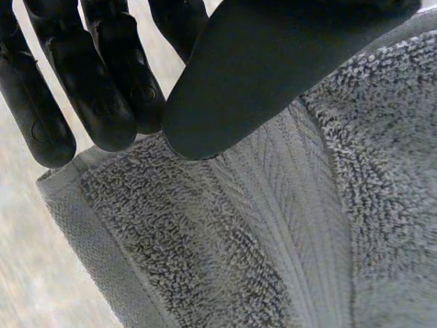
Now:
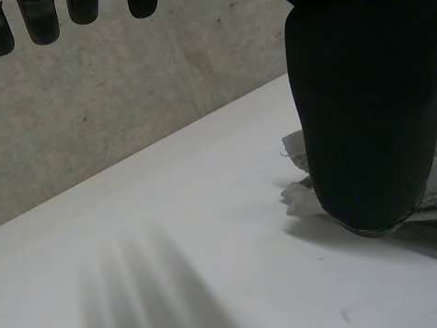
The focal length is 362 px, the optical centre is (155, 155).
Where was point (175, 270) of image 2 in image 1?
out of view
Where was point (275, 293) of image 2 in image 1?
out of view
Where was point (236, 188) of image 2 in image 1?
out of view
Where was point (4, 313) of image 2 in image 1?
out of view
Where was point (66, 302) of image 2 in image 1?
out of view
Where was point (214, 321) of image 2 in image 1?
out of view
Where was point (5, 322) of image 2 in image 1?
out of view
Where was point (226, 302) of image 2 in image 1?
out of view
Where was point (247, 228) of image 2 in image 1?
out of view
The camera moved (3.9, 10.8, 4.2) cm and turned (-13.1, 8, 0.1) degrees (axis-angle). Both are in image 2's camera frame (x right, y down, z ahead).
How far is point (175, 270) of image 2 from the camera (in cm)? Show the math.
Same point in image 1: out of view, so can't triangulate
Estimated depth ~ 30.5 cm
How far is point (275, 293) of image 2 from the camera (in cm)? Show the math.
Same point in image 1: out of view, so can't triangulate
Estimated depth ~ 23.4 cm
